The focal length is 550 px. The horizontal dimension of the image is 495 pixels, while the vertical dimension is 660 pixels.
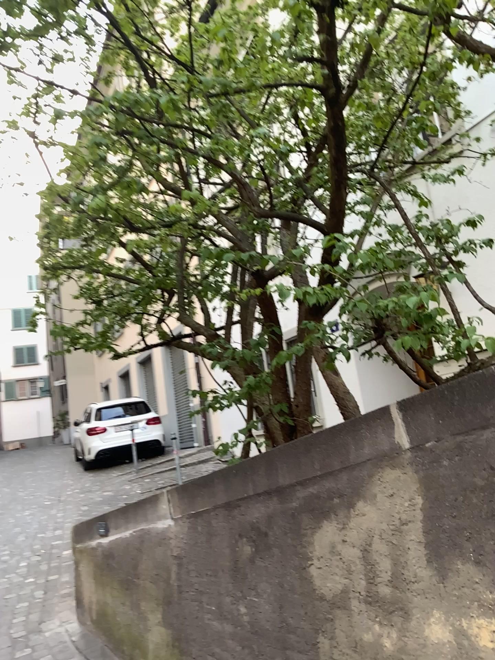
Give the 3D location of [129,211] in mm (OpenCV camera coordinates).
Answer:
(-557, -544, 2570)

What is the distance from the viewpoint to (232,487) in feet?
7.70

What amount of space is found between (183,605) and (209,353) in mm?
1220

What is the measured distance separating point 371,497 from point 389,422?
10.0 inches

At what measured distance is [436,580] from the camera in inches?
60.3

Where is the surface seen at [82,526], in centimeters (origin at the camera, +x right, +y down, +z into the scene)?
(-106, 126, 352)

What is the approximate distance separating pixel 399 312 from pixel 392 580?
803mm

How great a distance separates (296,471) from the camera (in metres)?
2.03

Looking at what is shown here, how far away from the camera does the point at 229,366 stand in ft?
7.89

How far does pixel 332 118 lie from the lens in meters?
2.04

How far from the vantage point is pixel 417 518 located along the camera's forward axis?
1599 millimetres

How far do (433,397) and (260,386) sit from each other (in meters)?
0.77

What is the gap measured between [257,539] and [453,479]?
955 millimetres

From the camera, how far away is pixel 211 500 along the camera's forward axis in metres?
2.46

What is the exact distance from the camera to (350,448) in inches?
71.9

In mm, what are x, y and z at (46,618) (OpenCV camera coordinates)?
(-1383, 1988, 3775)

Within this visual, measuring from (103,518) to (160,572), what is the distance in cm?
76

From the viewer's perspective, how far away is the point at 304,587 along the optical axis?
1.95m
